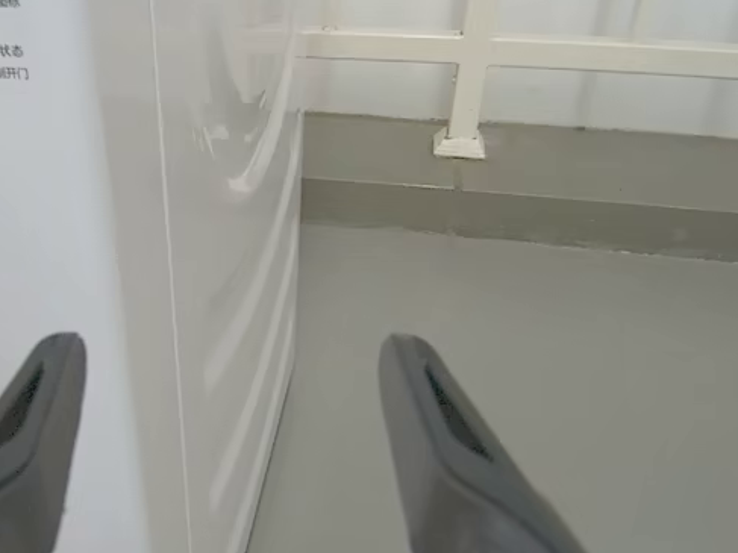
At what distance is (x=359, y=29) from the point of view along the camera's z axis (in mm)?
1188

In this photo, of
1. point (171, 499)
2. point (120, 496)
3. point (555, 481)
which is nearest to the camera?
point (120, 496)

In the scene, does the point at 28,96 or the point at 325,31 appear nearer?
the point at 28,96

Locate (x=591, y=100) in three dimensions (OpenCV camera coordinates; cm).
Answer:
(34.7, -28.3, 130.5)

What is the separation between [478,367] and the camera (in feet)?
2.860

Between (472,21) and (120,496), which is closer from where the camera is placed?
(120,496)

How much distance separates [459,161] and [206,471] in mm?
854

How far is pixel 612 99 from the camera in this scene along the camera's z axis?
1.301 m

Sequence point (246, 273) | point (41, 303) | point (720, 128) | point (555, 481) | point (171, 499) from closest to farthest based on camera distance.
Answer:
point (41, 303), point (171, 499), point (246, 273), point (555, 481), point (720, 128)

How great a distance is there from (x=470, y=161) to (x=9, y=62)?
1022 mm

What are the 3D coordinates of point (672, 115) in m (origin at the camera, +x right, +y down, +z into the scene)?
(0.469, -0.255, 1.310)

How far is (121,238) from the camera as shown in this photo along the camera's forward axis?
0.777ft

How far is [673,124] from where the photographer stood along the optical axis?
1317 mm

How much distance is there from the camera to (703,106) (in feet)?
4.268

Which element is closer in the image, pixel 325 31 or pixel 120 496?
pixel 120 496

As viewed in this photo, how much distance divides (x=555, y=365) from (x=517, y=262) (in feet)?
0.738

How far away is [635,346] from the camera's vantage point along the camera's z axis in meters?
0.940

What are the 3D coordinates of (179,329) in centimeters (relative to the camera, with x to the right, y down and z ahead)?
(-8.4, 2.3, 32.0)

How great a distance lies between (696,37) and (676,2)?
6.1cm

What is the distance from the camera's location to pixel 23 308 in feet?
0.803

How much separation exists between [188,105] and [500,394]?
61.4 cm

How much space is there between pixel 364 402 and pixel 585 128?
743mm

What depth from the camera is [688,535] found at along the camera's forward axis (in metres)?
0.702
